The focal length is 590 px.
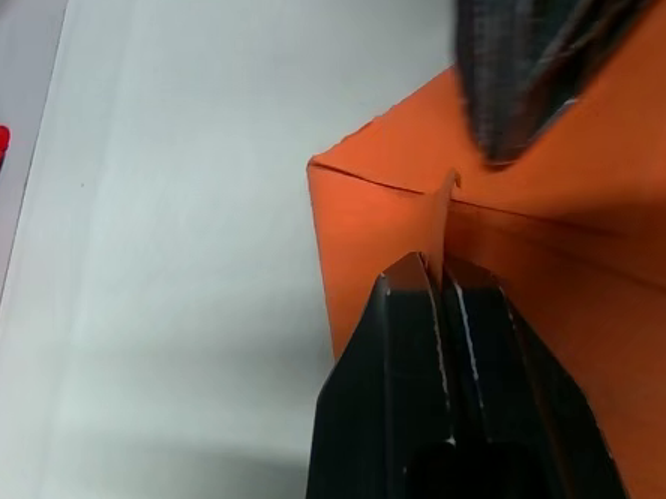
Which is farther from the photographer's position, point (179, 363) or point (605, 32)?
point (179, 363)

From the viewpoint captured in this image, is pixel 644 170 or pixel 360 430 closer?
pixel 360 430

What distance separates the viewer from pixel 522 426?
0.061 metres

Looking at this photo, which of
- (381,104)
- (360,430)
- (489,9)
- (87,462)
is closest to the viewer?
(360,430)

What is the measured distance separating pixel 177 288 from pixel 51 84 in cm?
12.7

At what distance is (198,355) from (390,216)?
6.5cm

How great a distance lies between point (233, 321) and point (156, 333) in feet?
0.105

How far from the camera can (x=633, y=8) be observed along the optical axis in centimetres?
8.8

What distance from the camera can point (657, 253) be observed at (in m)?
0.092

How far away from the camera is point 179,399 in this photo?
15.4 cm

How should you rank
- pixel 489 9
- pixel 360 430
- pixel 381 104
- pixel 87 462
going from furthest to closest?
1. pixel 87 462
2. pixel 381 104
3. pixel 489 9
4. pixel 360 430

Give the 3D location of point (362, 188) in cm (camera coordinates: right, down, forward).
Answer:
(0.6, -1.3, 12.6)

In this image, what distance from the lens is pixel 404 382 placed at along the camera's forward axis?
6.5 centimetres

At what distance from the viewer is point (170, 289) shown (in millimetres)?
167

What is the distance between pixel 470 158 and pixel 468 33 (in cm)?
2.7

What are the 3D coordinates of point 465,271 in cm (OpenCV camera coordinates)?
(1.9, 0.3, 8.5)

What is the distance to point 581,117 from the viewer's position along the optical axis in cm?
10.2

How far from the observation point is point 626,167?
9.6 cm

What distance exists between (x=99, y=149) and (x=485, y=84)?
0.526 ft

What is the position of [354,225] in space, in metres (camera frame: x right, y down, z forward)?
(0.005, -0.005, 0.124)

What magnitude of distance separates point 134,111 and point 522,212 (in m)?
0.148

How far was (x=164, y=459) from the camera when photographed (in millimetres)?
152

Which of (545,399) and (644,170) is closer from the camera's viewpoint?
(545,399)
